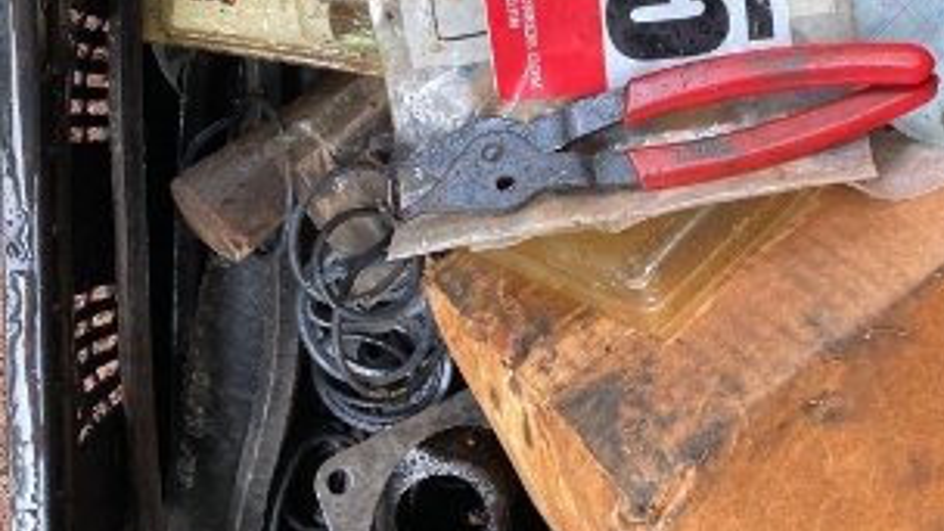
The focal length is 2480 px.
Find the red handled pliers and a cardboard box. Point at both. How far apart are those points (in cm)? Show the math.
Red handled pliers: pixel (647, 97), depth ≈ 78.3 cm
Cardboard box: pixel (812, 420), depth ≈ 75.3 cm
Difference across the image ≈ 11.1 cm
Depth difference = 78.3 - 75.3 = 3.0 cm
Straight-line distance = √(difference across the image² + depth difference²) = √(11.1² + 3.0²) = 11.5 cm
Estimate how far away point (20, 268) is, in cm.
79.1
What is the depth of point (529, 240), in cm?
81.2
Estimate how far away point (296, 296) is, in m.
0.907
